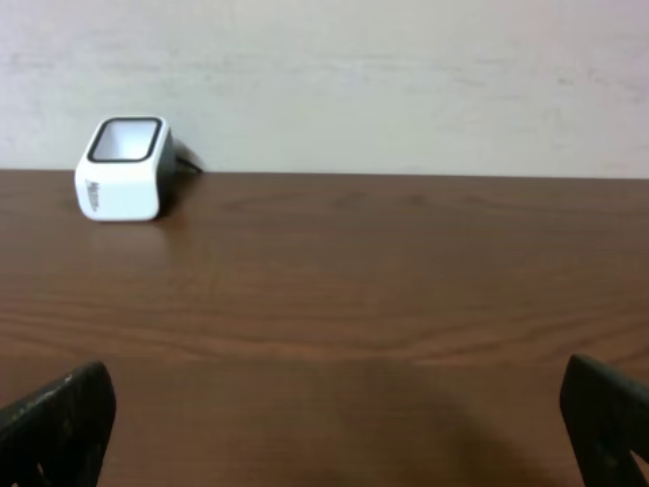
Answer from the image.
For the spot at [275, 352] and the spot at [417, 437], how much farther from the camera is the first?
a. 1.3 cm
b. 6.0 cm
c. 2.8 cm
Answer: b. 6.0 cm
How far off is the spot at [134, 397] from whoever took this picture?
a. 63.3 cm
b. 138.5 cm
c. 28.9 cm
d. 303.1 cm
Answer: c. 28.9 cm
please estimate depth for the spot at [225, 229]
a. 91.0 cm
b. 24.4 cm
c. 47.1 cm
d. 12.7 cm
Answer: c. 47.1 cm
